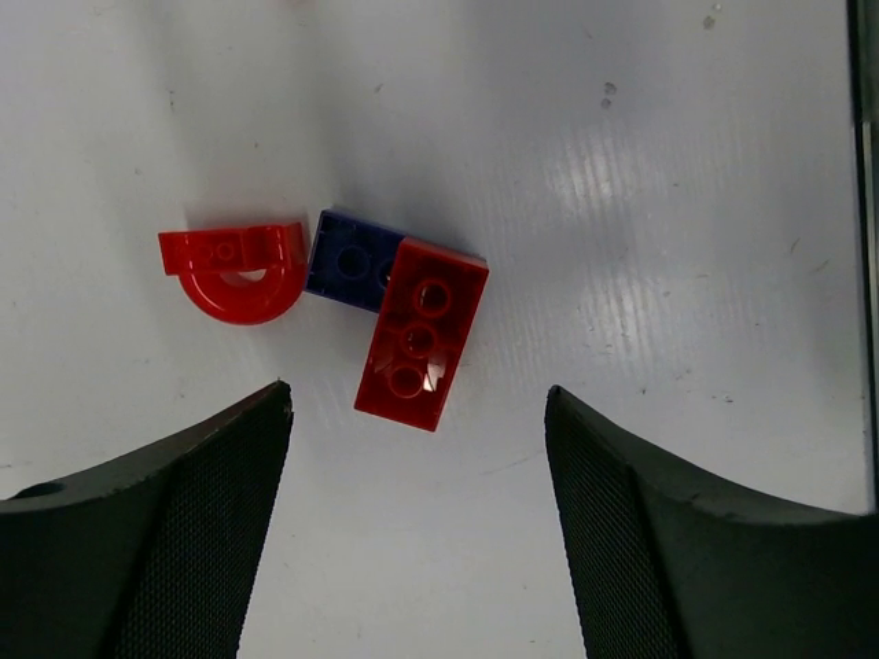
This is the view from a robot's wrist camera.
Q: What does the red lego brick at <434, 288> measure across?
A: 3.2 cm
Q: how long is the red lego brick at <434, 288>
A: 6.6 cm
